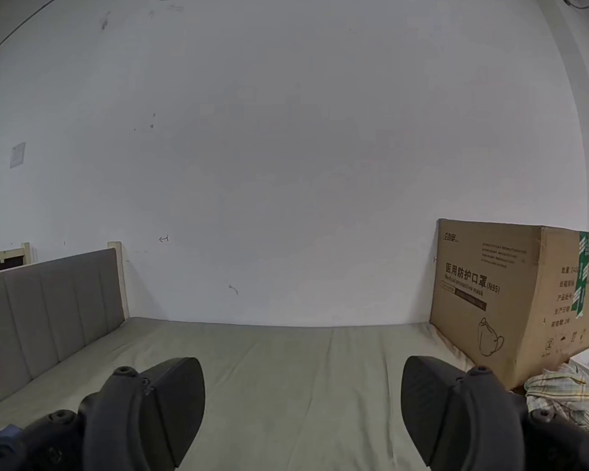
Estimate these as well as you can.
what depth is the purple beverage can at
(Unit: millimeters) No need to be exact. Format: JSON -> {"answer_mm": null}
Locate the box with one point. Format: JSON -> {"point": [519, 303]}
